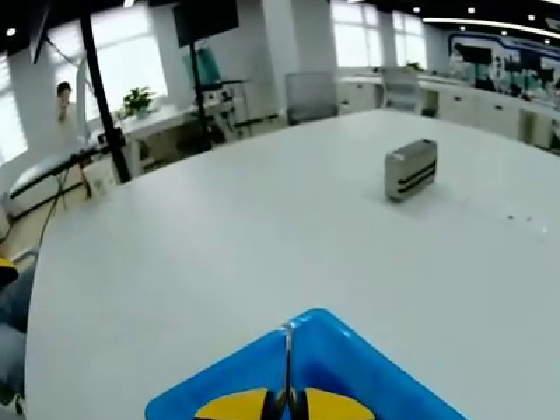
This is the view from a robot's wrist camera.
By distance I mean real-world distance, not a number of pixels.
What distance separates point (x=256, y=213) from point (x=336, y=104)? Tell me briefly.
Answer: About 249.1 centimetres apart.
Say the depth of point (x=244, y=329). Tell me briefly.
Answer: Roughly 22.5 centimetres from the viewpoint.
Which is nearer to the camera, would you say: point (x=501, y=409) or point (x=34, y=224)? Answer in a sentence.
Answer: Point (x=501, y=409) is nearer.
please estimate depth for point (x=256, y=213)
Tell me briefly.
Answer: Depth: 40.4 centimetres.
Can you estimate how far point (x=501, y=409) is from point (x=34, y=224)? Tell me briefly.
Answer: Approximately 389.0 centimetres.
